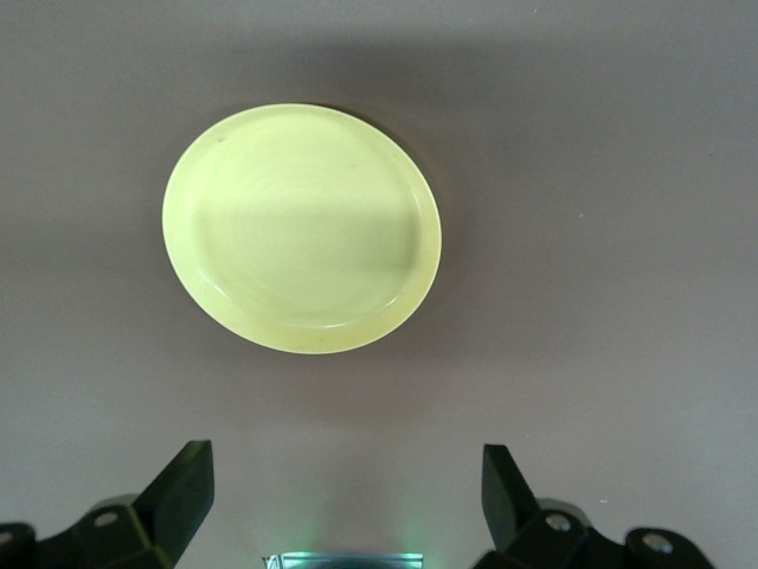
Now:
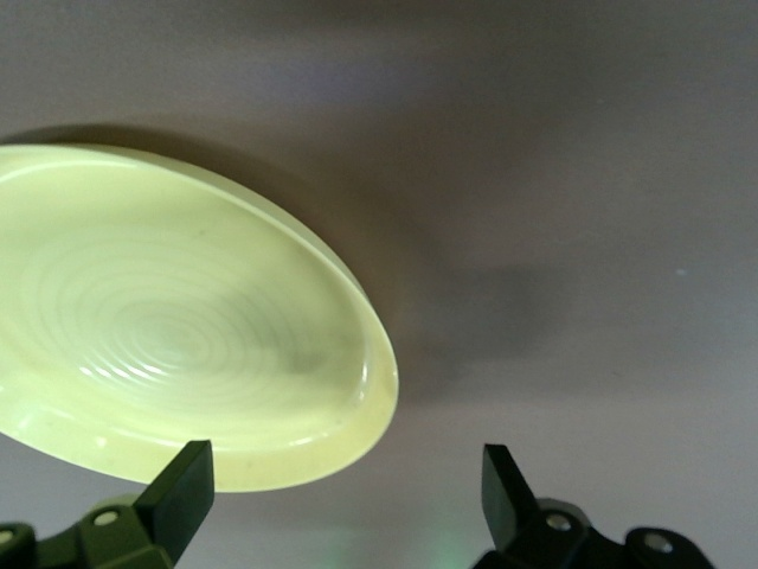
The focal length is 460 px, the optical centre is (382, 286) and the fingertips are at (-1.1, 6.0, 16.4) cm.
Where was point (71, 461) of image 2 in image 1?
[213, 316]
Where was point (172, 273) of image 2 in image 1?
[325, 191]
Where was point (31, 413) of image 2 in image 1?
[198, 280]
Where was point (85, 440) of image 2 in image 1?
[222, 307]
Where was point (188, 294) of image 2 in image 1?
[329, 207]
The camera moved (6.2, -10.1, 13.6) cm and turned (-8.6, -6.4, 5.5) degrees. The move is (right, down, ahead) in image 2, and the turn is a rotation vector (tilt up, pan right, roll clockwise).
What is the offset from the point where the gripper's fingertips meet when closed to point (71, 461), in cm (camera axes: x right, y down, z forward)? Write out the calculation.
Match in image 1: (213, 316)
Lens distortion: small
Corrected for the turn = (213, 316) rotated by (8.6, 6.4, -5.5) degrees = (270, 260)
Parallax in y = 260 − 461 = -201 px
Pixels from centre = 260 − 286 = -26 px
Depth = (focal length × move down − pixels from centre × move ahead) ÷ parallax = (460 × (-10.1) − (-26) × 13.6) ÷ (-201) = (-4646 − (-353.6)) ÷ (-201) = -4292.4 ÷ (-201) = 21.4 cm
Right of the camera ≈ -14.6 cm
Down from the camera ≈ 8.3 cm
From the fingertips = (right, down, depth) − fingertips = (-14.6, 8.3, 21.4) − (-1.1, 6.0, 16.4) = (-13.5, 2.3, 5.0) cm
Between the fingers? no
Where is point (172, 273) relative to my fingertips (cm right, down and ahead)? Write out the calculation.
Match in image 1: (325, 191)
Lens distortion: small
Corrected for the turn = (325, 191) rotated by (8.6, 6.4, -5.5) degrees = (363, 121)
Parallax in x = 363 − 172 = 191 px
Pixels from centre = 363 − 382 = -19 px
Depth = (focal length × move right − pixels from centre × move ahead) ÷ parallax = (460 × 6.2 − (-19) × 13.6) ÷ 191 = (2852 − (-258.4)) ÷ 191 = 3110.4 ÷ 191 = 16.3 cm
Right of the camera = (x − centre x) × depth ÷ focal length = (172 − 382) × 16.3 ÷ 460 = -7.4 cm
Down from the camera = (y − centre y) × depth ÷ focal length = (273 − 286) × 16.3 ÷ 460 = -0.5 cm
From the fingertips = (right, down, depth) − fingertips = (-7.4, -0.5, 16.3) − (-1.1, 6.0, 16.4) = (-6.3, -6.5, -0.1) cm
Between the fingers? no
